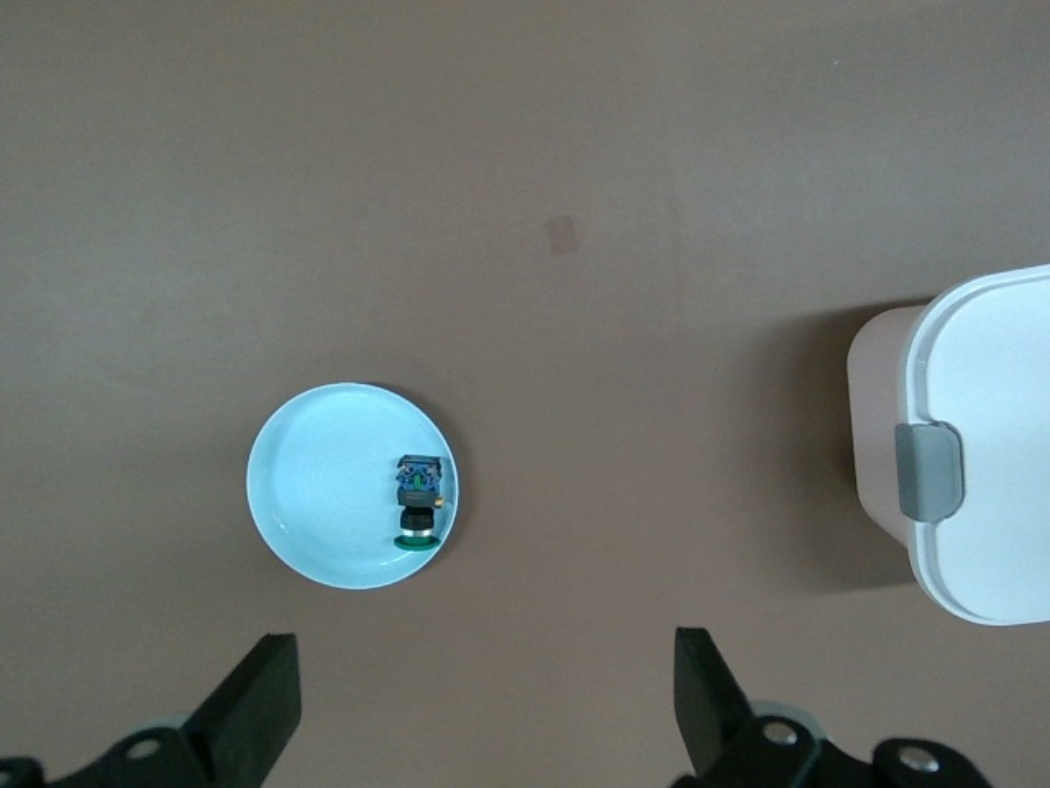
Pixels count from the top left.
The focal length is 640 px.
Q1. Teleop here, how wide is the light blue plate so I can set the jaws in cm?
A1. 18.2

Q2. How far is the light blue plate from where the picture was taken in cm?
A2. 56.1

